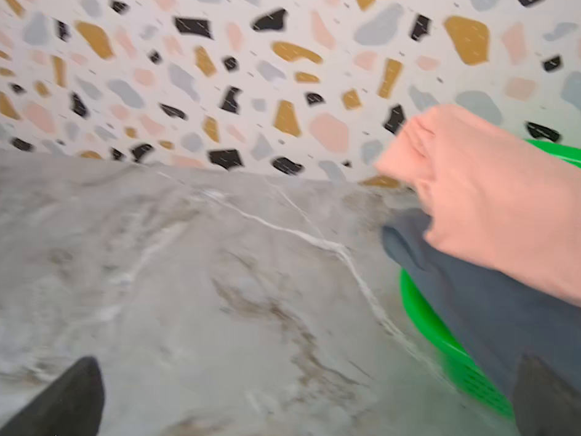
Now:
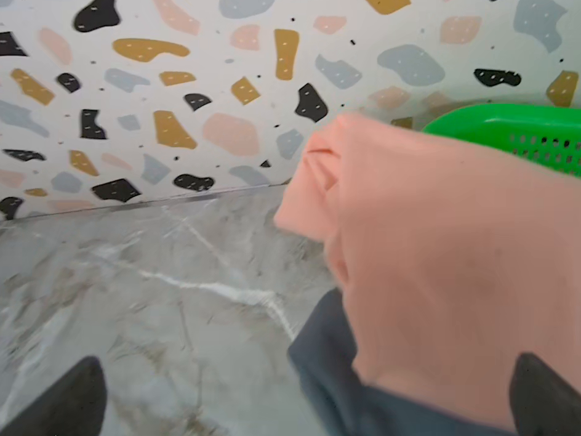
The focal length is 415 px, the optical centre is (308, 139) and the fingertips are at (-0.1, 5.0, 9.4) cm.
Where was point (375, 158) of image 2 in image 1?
[461, 129]
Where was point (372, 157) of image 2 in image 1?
[460, 128]
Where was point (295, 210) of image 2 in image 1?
[391, 159]
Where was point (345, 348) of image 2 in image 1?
[421, 227]
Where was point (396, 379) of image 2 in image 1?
[452, 243]
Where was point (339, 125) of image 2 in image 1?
[435, 112]
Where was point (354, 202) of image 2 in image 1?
[442, 150]
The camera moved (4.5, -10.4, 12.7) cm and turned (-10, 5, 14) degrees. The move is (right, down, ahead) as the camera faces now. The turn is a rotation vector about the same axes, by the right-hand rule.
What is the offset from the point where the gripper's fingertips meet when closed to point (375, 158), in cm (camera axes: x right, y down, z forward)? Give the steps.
Match in image 1: (461, 129)
Lens distortion: small
Corrected for the turn = (461, 129) rotated by (10, -5, -14) degrees = (409, 25)
Shift in y = 25 - 158 = -133 px
Pixels from centre = 25 - 139 = -114 px
Depth = (focal length · move down - pixels from centre · move ahead) / shift = (415 · (-10.4) - (-114) · 12.7) / (-133) = (-4316 - (-1447.8)) / (-133) = -2868.2 / (-133) = 21.6 cm
Right of the camera = (x - centre x) · depth / focal length = (375 - 308) · 21.6 / 415 = 3.5 cm
Down from the camera = (y - centre y) · depth / focal length = (158 - 139) · 21.6 / 415 = 1.0 cm
From the fingertips = (right, down, depth) - fingertips = (3.5, 1.0, 21.6) - (-0.1, 5.0, 9.4) = (3.6, -4.0, 12.2) cm
Between the fingers? no
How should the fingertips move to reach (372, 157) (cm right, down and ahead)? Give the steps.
Match in image 1: (460, 128)
Lens distortion: small
Corrected for the turn = (460, 128) rotated by (10, -5, -14) degrees = (408, 24)
Shift in y = 24 - 157 = -133 px
Pixels from centre = 24 - 139 = -115 px
Depth = (focal length · move down - pixels from centre · move ahead) / shift = (415 · (-10.4) - (-115) · 12.7) / (-133) = (-4316 - (-1460.5)) / (-133) = -2855.5 / (-133) = 21.5 cm
Right of the camera = (x - centre x) · depth / focal length = (372 - 308) · 21.5 / 415 = 3.3 cm
Down from the camera = (y - centre y) · depth / focal length = (157 - 139) · 21.5 / 415 = 0.9 cm
From the fingertips = (right, down, depth) - fingertips = (3.3, 0.9, 21.5) - (-0.1, 5.0, 9.4) = (3.4, -4.1, 12.1) cm
Between the fingers? no
